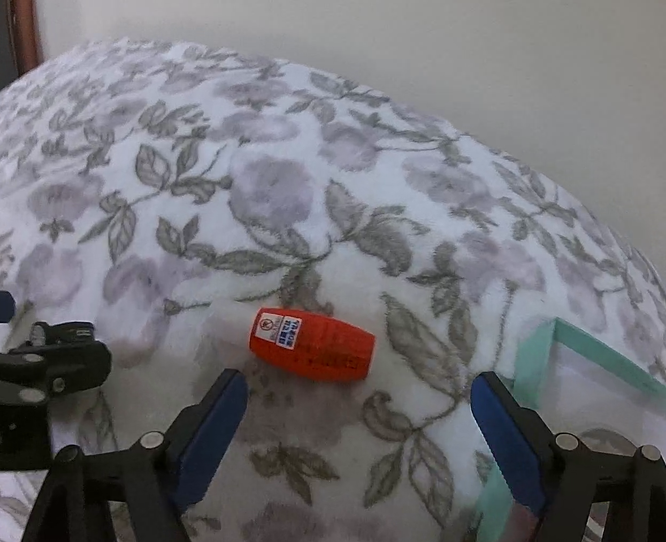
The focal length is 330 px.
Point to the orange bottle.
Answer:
(313, 346)

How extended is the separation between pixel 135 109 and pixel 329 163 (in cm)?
21.0

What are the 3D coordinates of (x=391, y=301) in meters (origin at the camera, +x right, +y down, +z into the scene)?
(0.030, 0.016, 0.170)

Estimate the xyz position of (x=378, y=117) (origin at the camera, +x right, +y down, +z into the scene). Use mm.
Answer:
(40, -141, 277)

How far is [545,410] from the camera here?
0.14 meters

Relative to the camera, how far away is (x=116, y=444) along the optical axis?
10.8 cm

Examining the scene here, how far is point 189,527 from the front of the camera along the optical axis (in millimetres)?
95

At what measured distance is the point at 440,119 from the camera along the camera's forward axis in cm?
29.8

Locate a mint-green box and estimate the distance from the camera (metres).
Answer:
[617,386], 0.143 metres

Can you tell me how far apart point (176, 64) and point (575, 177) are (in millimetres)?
485

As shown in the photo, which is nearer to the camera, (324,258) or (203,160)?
(324,258)

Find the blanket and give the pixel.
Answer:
(243,205)

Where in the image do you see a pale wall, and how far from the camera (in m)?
(405, 39), 0.275 m

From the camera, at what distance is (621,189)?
0.796 feet

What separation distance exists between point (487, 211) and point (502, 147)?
12.7 centimetres

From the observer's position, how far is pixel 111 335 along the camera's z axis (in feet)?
0.45

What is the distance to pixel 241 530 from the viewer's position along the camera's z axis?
0.324 feet

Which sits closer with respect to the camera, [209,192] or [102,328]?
[102,328]

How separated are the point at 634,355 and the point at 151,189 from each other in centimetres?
37.4

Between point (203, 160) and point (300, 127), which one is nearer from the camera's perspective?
point (203, 160)

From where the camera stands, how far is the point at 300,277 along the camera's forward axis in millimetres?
171
